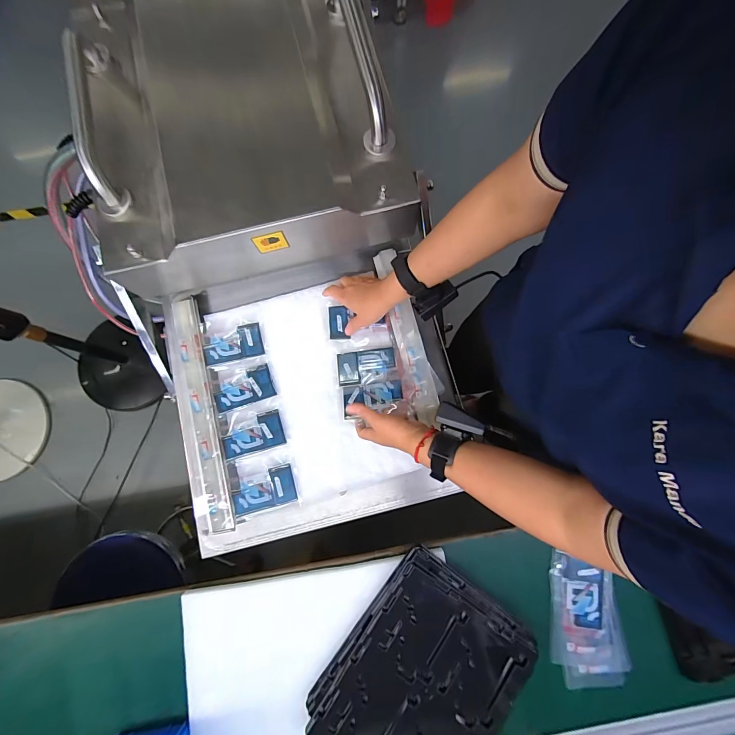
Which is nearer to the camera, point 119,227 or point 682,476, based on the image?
point 682,476

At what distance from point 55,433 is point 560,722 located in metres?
1.65

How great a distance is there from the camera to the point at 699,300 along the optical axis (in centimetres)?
18.5

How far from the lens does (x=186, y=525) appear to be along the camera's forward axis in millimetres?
1127

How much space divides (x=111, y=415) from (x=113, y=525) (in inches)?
15.38

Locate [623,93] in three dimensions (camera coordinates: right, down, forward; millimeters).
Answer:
(156, -167, 211)

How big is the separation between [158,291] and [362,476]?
48.3cm

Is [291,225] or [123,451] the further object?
[123,451]

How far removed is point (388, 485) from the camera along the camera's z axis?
1.996ft

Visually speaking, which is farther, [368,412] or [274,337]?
[274,337]

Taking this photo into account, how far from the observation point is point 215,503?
0.57m

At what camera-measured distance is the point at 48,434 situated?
127.0 centimetres

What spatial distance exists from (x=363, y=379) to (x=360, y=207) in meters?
0.32

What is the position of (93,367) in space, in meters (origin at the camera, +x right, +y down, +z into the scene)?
(-1.146, -0.001, 1.441)

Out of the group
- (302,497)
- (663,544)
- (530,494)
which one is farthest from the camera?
(302,497)

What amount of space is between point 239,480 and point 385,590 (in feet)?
0.96

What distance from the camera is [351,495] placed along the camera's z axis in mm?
609

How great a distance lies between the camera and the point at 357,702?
1.604 feet

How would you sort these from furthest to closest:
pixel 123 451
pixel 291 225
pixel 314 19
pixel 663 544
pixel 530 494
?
pixel 123 451, pixel 314 19, pixel 291 225, pixel 530 494, pixel 663 544

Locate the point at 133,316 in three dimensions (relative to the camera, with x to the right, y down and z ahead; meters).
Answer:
(-0.421, -0.092, 0.621)

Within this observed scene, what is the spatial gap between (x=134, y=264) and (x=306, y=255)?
0.27m

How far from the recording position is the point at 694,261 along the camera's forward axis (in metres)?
0.17

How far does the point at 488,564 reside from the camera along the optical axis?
551 millimetres
